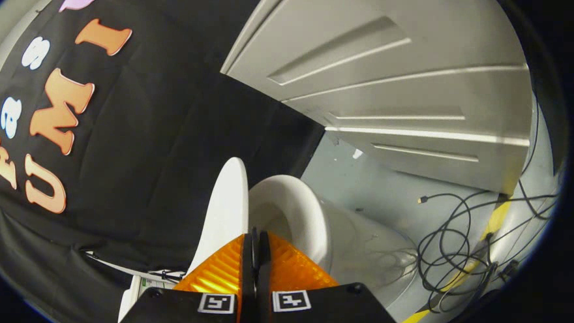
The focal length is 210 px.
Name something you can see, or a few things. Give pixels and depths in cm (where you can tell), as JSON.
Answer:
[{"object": "white door", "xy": [387, 69], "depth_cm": 14.3}, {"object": "toilet lid", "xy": [226, 209]}, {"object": "open bowl", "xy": [297, 213]}]

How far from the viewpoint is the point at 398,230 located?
0.473m

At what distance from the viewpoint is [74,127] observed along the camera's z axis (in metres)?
0.590

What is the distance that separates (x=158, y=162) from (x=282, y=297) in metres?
1.005

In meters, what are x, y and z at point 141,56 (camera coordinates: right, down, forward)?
(-0.640, -0.542, 0.682)

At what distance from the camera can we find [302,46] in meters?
0.162

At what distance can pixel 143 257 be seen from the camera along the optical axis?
3.119 feet

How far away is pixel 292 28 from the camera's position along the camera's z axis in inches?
5.43

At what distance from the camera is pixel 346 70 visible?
0.579 feet

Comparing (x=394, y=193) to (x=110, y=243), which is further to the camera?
(x=110, y=243)

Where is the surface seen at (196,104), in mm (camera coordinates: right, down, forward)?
(-415, -302, 895)

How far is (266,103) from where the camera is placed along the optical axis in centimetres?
108.1

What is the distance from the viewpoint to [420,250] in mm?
387

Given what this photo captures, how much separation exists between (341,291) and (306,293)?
0.051 ft

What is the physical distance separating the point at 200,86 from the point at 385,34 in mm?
957

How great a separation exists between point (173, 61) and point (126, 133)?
17.42 inches

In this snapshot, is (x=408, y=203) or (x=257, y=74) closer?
(x=257, y=74)

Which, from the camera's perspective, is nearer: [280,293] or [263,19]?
[280,293]
